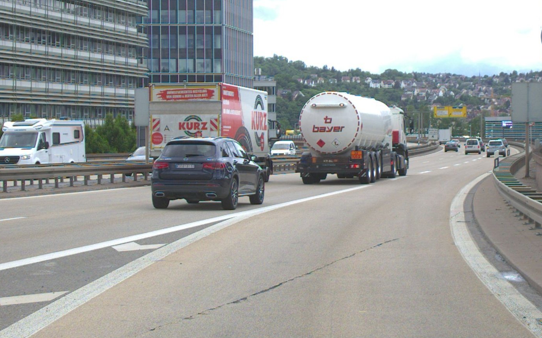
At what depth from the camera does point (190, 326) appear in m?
11.4

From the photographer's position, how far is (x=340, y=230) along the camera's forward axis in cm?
2325

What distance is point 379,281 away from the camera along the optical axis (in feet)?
50.3

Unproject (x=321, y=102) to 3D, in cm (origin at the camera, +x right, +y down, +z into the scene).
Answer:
(181, -236, 4779)

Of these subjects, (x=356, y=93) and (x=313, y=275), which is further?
(x=356, y=93)

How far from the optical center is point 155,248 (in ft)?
62.8

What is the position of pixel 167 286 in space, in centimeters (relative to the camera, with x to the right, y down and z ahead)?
(-110, 125, 1432)

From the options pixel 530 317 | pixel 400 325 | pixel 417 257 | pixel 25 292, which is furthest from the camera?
pixel 417 257

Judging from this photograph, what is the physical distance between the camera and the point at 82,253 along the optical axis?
1806 cm

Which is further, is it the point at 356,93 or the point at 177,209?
the point at 356,93

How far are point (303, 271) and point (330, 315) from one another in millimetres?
4105

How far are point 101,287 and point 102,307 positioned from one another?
65.0 inches

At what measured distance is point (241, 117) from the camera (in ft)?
150

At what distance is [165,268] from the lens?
16.3 metres

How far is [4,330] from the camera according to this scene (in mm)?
10846

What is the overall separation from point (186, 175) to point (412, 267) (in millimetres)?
12091

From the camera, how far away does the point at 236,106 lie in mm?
45233

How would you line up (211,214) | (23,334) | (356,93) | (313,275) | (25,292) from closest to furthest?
(23,334), (25,292), (313,275), (211,214), (356,93)

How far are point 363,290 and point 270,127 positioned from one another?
3601 cm

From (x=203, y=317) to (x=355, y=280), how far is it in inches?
150

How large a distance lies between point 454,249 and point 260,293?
21.6ft

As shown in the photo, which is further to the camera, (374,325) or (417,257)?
(417,257)

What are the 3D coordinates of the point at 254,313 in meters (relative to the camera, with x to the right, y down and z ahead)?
(-0.15, 1.32, 12.33)
